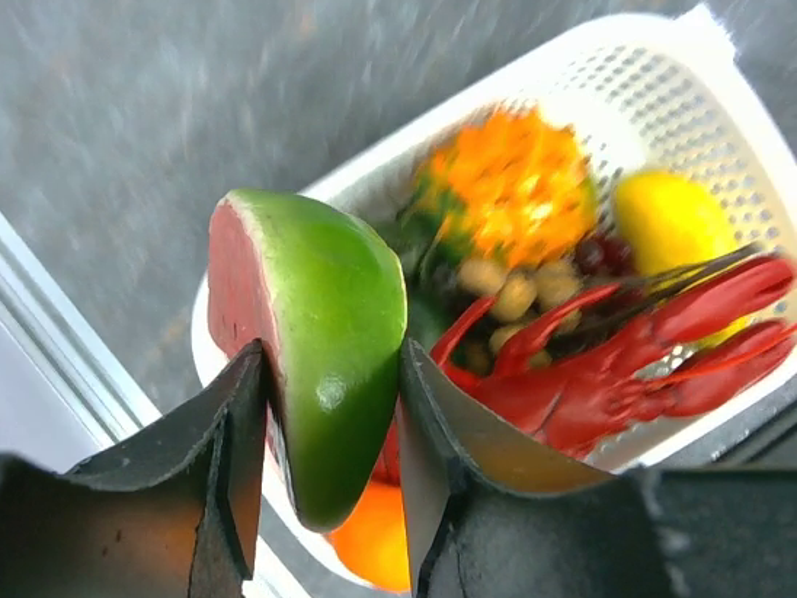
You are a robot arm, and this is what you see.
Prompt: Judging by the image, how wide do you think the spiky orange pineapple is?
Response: Roughly 9.7 cm.

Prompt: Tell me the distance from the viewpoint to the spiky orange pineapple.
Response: That's 31.8 cm.

